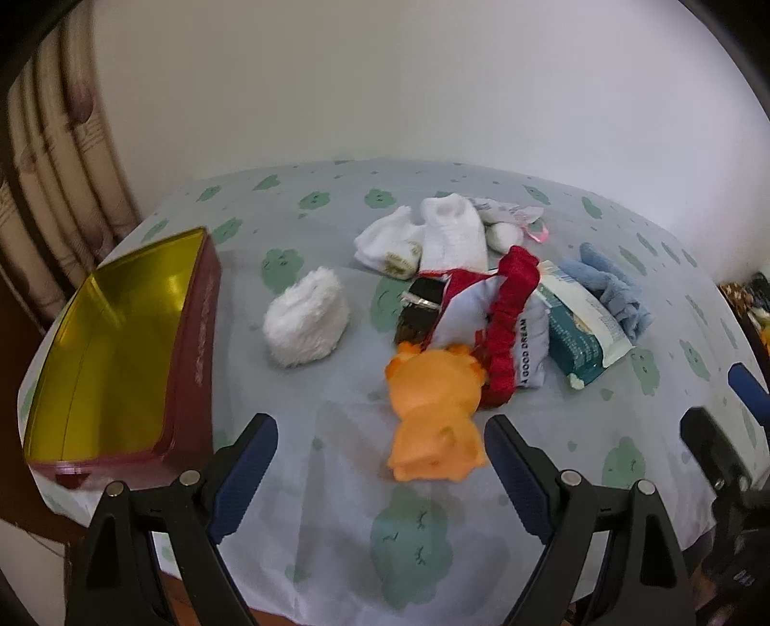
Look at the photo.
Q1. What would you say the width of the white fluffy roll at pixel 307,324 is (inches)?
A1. 2.5 in.

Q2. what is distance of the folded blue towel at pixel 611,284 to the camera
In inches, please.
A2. 8.6 in.

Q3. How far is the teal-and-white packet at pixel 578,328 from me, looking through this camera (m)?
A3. 0.208 m.

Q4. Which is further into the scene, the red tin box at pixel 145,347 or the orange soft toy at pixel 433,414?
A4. The red tin box.

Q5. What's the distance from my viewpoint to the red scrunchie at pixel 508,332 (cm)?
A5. 19.1 cm.

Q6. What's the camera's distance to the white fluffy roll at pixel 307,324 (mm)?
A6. 185 mm.

